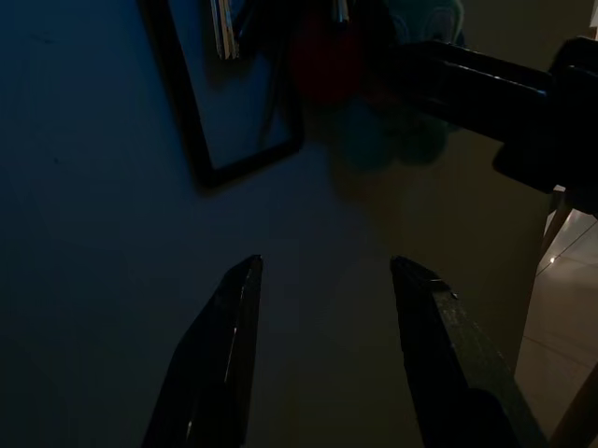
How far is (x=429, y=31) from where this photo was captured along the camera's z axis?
20.2 centimetres

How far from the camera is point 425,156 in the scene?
9.68 inches

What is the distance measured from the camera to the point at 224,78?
0.185 m

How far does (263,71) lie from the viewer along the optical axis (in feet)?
0.648

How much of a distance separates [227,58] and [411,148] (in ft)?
0.419

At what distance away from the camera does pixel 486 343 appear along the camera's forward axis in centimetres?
7.4

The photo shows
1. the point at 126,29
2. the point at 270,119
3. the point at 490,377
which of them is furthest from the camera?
the point at 270,119

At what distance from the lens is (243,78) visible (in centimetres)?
19.2

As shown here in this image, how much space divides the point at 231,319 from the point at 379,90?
0.609 feet

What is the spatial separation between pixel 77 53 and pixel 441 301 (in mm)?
156

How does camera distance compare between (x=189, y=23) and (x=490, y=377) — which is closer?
(x=490, y=377)

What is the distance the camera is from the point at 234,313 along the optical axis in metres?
0.082

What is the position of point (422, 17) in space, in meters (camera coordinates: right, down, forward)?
(0.066, -0.112, 0.199)

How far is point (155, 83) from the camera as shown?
0.166m

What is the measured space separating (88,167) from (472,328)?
158 millimetres

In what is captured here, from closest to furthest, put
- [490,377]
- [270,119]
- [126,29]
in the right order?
1. [490,377]
2. [126,29]
3. [270,119]

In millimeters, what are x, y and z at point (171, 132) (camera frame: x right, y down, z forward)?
(-61, -45, 178)

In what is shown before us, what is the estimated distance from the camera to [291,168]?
23.3 cm

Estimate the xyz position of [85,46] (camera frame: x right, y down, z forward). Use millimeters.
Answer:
(-83, -70, 144)

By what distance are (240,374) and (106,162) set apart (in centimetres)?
12.9

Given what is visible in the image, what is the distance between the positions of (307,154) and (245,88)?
61 millimetres

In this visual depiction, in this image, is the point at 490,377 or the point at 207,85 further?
the point at 207,85

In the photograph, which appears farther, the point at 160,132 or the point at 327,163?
the point at 327,163
